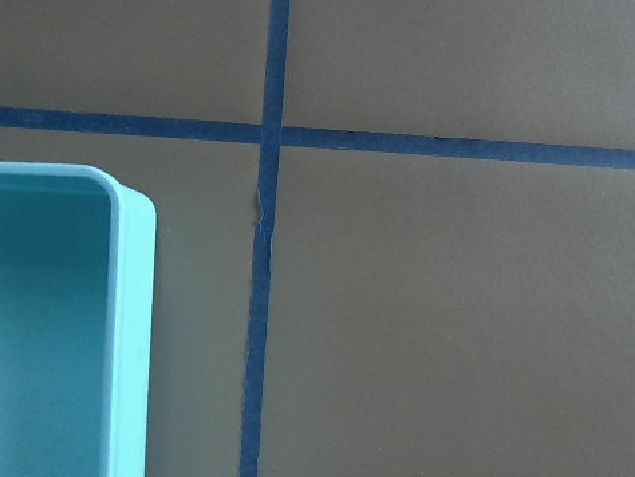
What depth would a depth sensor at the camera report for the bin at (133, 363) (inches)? 11.7 inches.
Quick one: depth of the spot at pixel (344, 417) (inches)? 13.2 inches.
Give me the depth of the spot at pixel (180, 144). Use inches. 12.6 inches.
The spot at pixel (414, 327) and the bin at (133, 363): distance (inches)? 5.7 inches.
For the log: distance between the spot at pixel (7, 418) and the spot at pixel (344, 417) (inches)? 6.8 inches.
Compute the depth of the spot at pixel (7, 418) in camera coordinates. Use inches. 12.5 inches.
